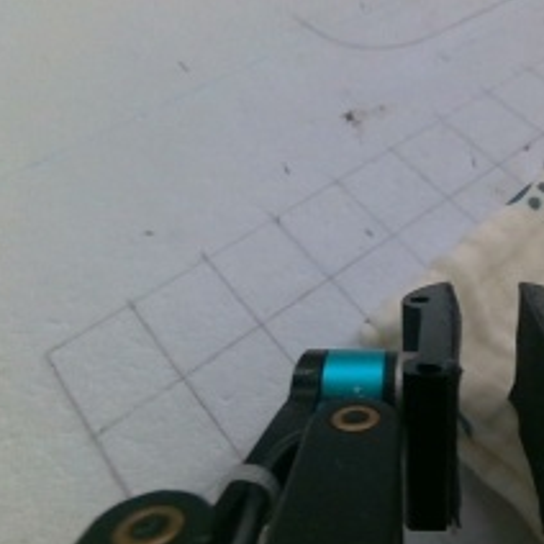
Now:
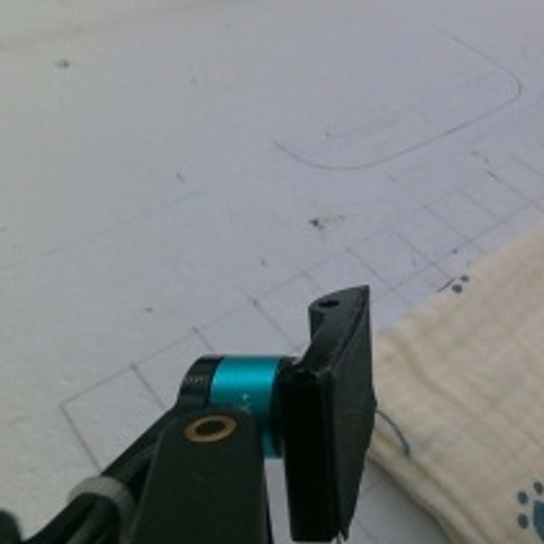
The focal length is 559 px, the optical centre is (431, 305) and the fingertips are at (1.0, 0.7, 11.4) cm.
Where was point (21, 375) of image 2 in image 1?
[0, 319]
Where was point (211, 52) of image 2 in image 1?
out of view
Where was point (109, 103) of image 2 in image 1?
out of view
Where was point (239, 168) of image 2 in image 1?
[255, 52]
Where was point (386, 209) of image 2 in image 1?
[437, 96]
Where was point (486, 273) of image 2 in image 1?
out of view
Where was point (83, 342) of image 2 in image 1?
[71, 276]
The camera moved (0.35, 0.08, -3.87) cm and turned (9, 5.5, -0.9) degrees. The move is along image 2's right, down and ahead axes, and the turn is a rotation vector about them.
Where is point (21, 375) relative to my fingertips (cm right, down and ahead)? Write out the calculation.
Same point in image 1: (0, 319)
Lens distortion: small
Corrected for the turn = (0, 319) rotated by (-9, -5.5, 0.9) degrees = (-102, 405)
Parallax in x = -102 − 21 = -123 px
Pixels from centre = -102 − 431 = -533 px
Depth = (focal length × move right − pixels from centre × move ahead) / parallax = (559 × 0.35 − (-533) × (-3.87)) / (-123) = (195.65 − 2062.71) / (-123) = -1867.06 / (-123) = 15.2 cm
Right of the camera = (x − centre x) × depth / focal length = (21 − 431) × 15.2 / 559 = -11.1 cm
Down from the camera = (y − centre y) × depth / focal length = (375 − 305) × 15.2 / 559 = 1.9 cm
From the fingertips = (right, down, depth) − fingertips = (-11.1, 1.9, 15.2) − (1.0, 0.7, 11.4) = (-12.1, 1.2, 3.8) cm
Is that point where the fingertips would close? no
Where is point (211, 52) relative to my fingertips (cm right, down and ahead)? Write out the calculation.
Same point in image 1: out of view, so can't triangulate
Depth ≈ 27.7 cm
Right of the camera ≈ -11.0 cm
Down from the camera ≈ -12.7 cm
From the fingertips = (right, down, depth) − fingertips = (-11.0, -12.7, 27.7) − (1.0, 0.7, 11.4) = (-12.0, -13.4, 16.3) cm
Is that point where the fingertips would close? no
